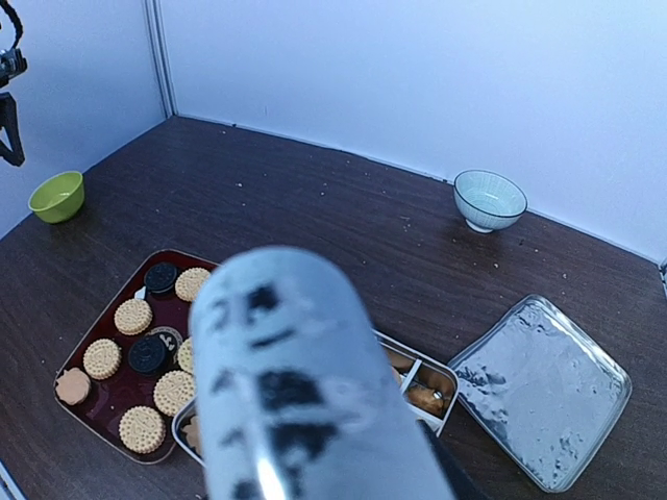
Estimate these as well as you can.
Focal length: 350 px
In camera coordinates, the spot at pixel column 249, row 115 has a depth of 71.6 centimeters.
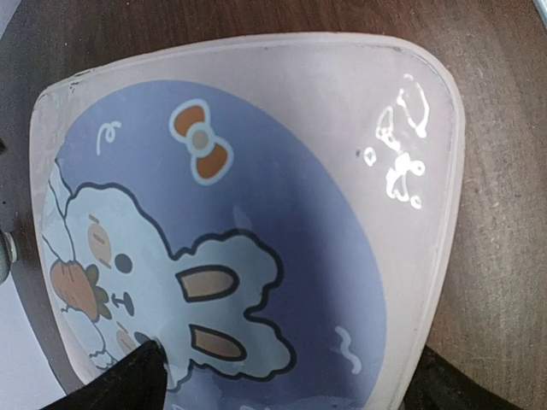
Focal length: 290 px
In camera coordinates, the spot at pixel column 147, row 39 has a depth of 14.3 centimeters.
